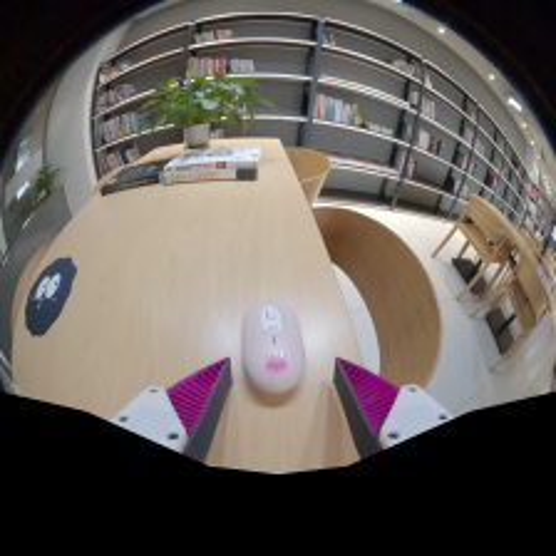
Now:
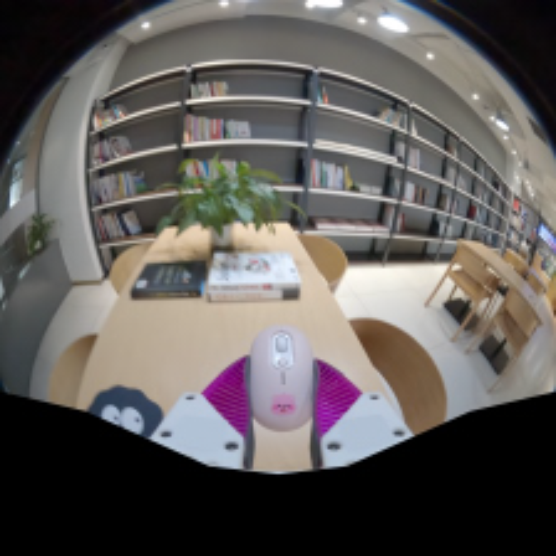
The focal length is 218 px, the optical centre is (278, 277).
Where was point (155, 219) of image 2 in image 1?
hidden
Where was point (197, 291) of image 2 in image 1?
[155, 177]
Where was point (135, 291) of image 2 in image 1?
[104, 187]
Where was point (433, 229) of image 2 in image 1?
[447, 185]
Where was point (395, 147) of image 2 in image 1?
[409, 95]
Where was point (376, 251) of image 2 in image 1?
[385, 195]
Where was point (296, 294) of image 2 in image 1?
[253, 175]
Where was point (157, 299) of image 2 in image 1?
[122, 191]
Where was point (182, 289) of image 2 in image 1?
[142, 176]
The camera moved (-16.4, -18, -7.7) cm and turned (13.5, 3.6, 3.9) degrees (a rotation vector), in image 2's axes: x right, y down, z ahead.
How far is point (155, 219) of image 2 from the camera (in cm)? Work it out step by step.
In image 1: hidden, so can't triangulate
Depth by eye ≈ 201.9 cm
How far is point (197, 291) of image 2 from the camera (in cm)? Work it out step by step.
In image 1: (155, 177)
Lens distortion: too large to triangulate
Depth by eye ≈ 60.5 cm
